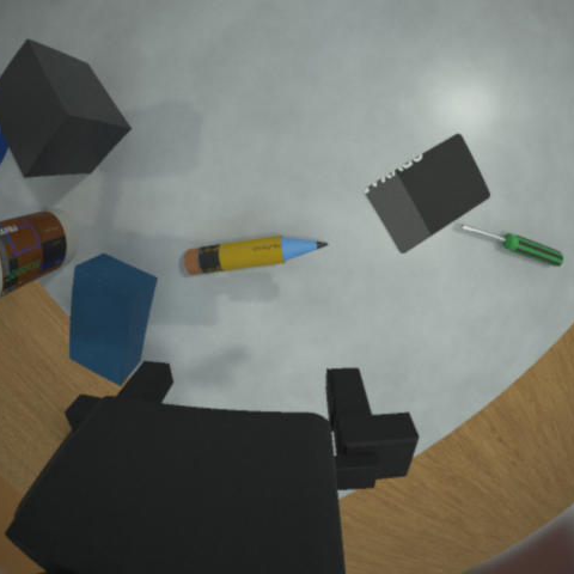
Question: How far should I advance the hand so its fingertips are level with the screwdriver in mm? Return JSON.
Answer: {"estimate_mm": 85}

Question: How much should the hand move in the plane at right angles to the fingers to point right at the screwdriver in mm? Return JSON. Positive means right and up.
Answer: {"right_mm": 196, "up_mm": 46}

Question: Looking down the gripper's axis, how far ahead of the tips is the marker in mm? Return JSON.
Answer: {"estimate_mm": 79}

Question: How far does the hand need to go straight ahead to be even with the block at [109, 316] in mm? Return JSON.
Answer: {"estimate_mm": 57}

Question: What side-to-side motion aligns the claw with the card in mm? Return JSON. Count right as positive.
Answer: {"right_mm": 113}

